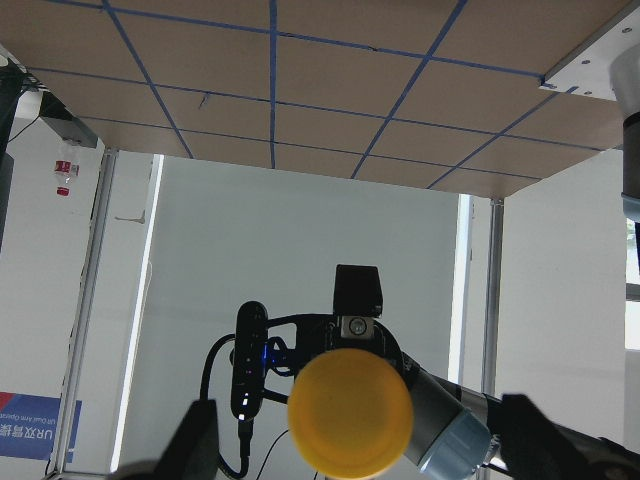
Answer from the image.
- I'd like to know which is nearer the camera: the cap near (350, 410) or pixel (69, 374). Reply in plain English.
- Looks like the cap near (350, 410).
- I'd like to know which is nearer the camera: pixel (97, 416) or pixel (344, 381). Reply in plain English.
- Looks like pixel (344, 381).
- Please compute the straight-line distance between the cap near (350, 410) and pixel (69, 374). Reply in plain English.
- About 1.3m apart.
- Estimate the camera's range to pixel (115, 370). Reply in plain English.
- 2.4m from the camera.
- From the camera, how far is pixel (390, 251)? Reply in plain English.
- About 2.5m from the camera.
